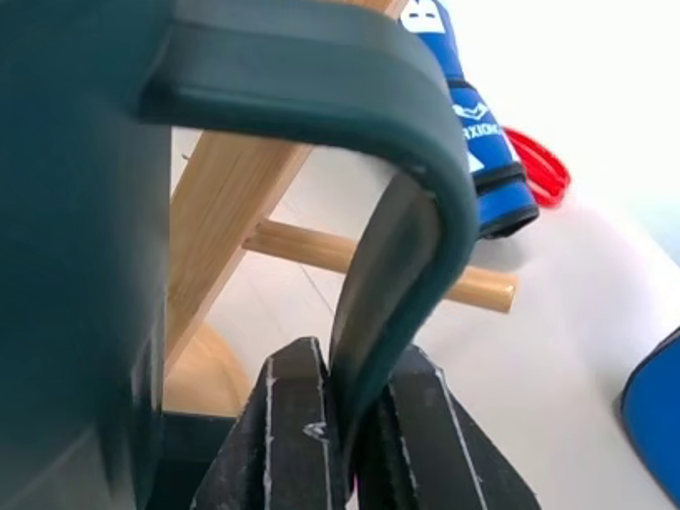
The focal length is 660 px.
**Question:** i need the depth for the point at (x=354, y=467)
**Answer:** Somewhere near 0.079 metres.

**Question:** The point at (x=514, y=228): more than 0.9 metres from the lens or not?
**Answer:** no

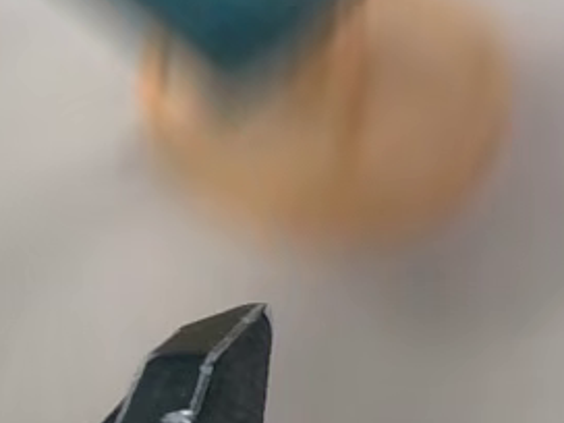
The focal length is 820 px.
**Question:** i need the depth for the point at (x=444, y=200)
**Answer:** Somewhere near 0.239 metres.

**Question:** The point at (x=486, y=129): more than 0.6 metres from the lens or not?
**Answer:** no

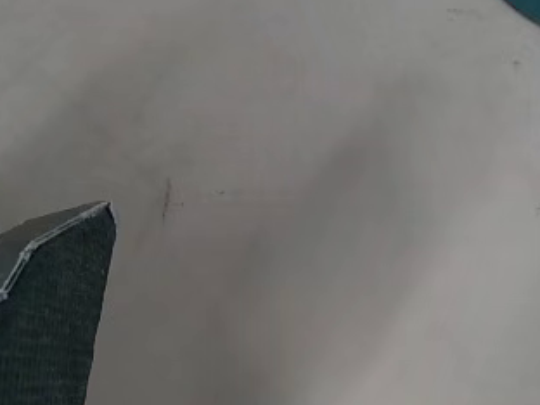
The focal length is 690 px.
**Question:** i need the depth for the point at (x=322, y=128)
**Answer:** Somewhere near 0.149 metres.

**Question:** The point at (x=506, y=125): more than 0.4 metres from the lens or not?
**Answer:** no

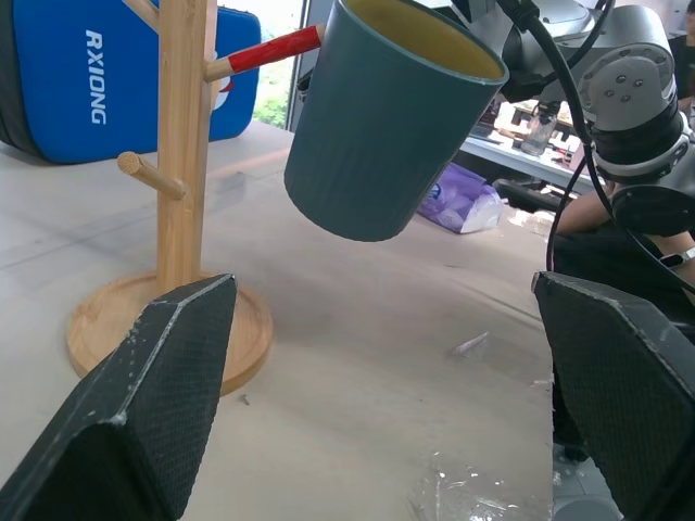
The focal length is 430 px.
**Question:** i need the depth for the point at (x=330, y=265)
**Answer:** Somewhere near 0.383 metres.

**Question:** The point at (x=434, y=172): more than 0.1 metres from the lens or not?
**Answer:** yes

